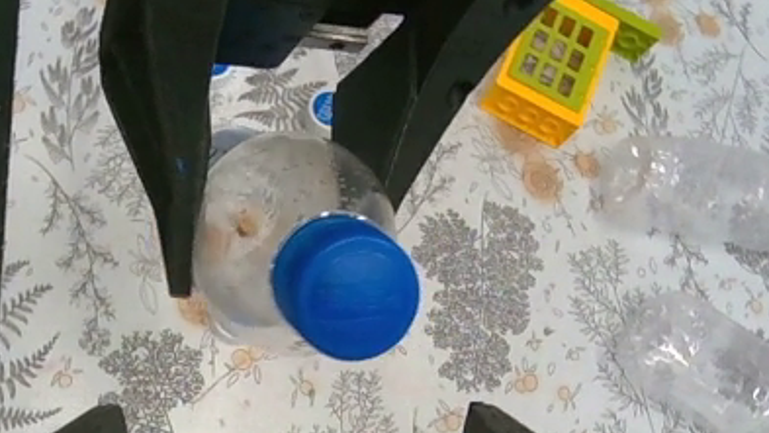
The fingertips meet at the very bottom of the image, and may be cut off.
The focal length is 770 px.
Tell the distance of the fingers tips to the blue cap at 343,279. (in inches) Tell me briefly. About 1.3 inches straight-line.
